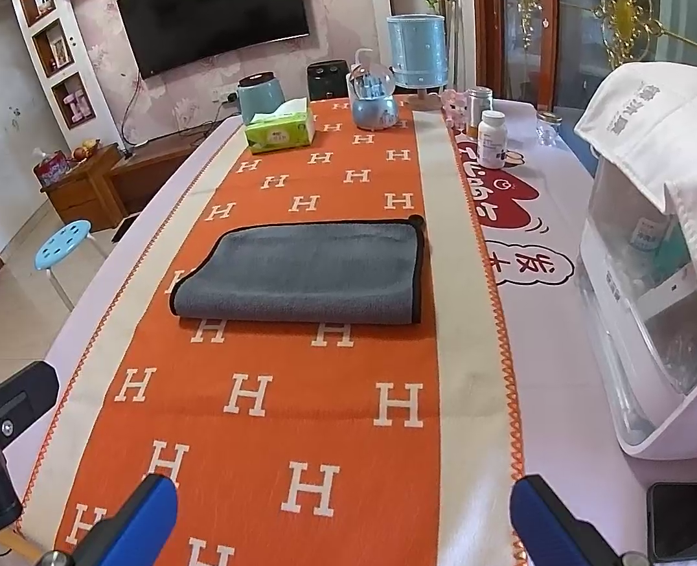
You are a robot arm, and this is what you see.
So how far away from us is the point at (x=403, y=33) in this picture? Looks like 787 mm.
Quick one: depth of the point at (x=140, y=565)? The point at (x=140, y=565) sits about 70 mm away.
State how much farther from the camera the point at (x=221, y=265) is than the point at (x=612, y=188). My estimate is 199 mm.
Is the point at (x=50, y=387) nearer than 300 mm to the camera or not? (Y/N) Y.
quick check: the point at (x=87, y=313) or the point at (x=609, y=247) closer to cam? Going with the point at (x=609, y=247).
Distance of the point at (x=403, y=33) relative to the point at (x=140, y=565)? Looks like 990 mm.
